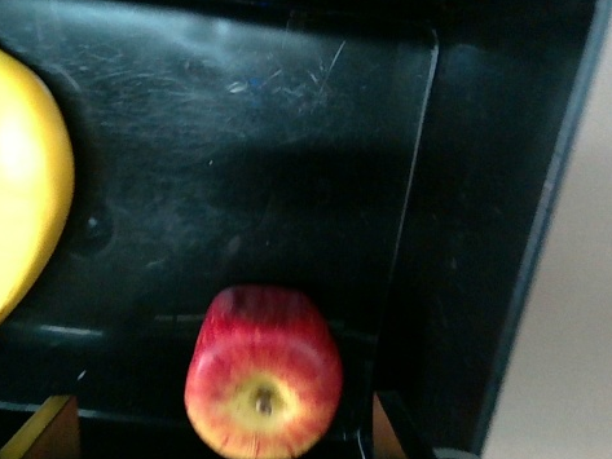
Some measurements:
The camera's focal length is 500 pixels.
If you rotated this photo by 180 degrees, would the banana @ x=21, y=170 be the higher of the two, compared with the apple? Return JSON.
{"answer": "no"}
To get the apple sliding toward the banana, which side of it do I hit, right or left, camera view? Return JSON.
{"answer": "right"}
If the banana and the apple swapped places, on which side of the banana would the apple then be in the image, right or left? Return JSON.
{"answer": "left"}
